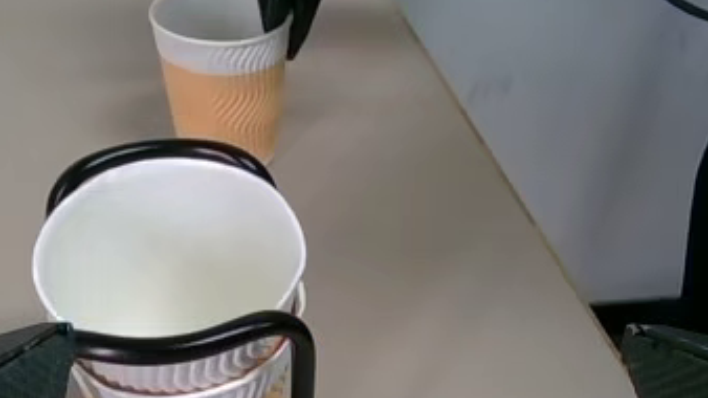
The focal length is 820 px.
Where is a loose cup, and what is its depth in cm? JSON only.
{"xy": [220, 74], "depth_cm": 39.4}
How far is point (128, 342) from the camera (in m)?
0.180
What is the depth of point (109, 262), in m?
0.251
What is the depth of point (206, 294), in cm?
26.5
